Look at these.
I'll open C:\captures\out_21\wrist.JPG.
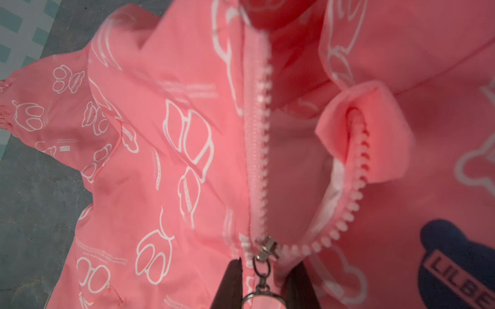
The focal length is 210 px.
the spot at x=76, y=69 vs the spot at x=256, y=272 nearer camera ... spot at x=256, y=272
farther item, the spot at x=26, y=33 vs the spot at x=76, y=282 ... spot at x=26, y=33
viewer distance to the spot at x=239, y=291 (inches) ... 3.0
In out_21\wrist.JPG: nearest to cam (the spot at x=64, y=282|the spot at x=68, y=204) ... spot at x=64, y=282
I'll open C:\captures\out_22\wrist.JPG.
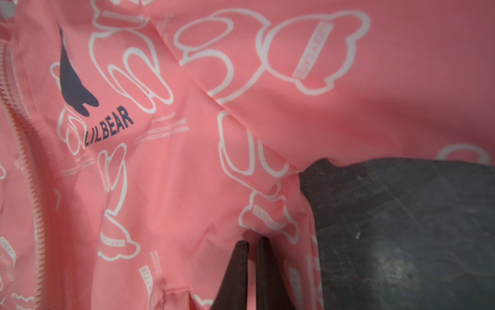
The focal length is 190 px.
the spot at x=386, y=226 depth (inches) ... 3.1
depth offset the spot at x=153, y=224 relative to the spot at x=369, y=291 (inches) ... 1.0
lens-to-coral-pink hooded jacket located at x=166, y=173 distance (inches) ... 3.9
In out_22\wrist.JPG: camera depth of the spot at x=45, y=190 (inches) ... 5.7
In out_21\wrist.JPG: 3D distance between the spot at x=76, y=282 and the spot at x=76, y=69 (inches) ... 10.5
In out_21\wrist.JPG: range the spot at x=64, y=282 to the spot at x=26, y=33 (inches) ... 19.7
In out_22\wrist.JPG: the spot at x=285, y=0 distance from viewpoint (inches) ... 2.6
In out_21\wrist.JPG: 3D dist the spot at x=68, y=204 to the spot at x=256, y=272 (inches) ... 11.9
